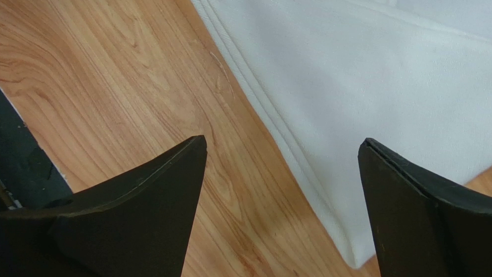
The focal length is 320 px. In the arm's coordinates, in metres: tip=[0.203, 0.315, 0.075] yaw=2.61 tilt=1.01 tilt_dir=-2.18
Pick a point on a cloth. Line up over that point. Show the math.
Cloth: pixel (412, 40)
Spot straight below the gripper: (270, 146)
Gap right in the image ≈ 0.101 m
Gap up in the image ≈ 0.075 m
Image right, in the arm's axes = (cos(yaw), sin(yaw)) = (cos(2.61), sin(2.61)) = (-0.862, 0.507)
Image up, in the arm's axes = (-sin(yaw), cos(yaw)) = (-0.507, -0.862)
Move = gap right × image right + gap up × image up = 0.101 × (-0.862, 0.507) + 0.075 × (-0.507, -0.862) = (-0.125, -0.013) m
New position = tip + move = (0.203, 0.315) + (-0.125, -0.013) = (0.078, 0.302) m
Length of the move = √((-0.125)² + (-0.013)²) = 0.126 m
Already lined up (within 0.02 m)? 0.126 ≥ 0.02, so no
